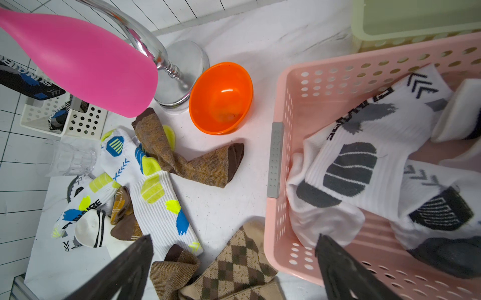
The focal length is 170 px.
Forward distance along the gripper's pointing direction, fingertips to the plaid brown sock at (241, 270)? In mm, please.
88 millimeters
Ignoring left-right and up-down, how far ahead of the fingers along the gripper's axis is the pale green plastic basket at (389, 23)? In mm, please.
224 millimeters
Advance the TCP 100 millimeters along its approach direction: would it remain short of the pink basket at (323, 88)? (Y/N)
Y
How much should the hand move in the plane normal to the approach direction to point right at the pink basket at (323, 88)? In mm, please.
117 millimeters right; 57 millimeters up
What is the lateral distance, with direction, from the gripper tips to the pale green plastic basket at (389, 23)? In mm, please.
218 millimeters right
Before approaching the plaid brown sock at (241, 270), how far must I move horizontally and vertically to be lined up? In mm, please.
11 millimeters right; 177 millimeters down
As seen by the hand camera, should the hand move up or down to line up on the pale green plastic basket at (389, 23)?
Up
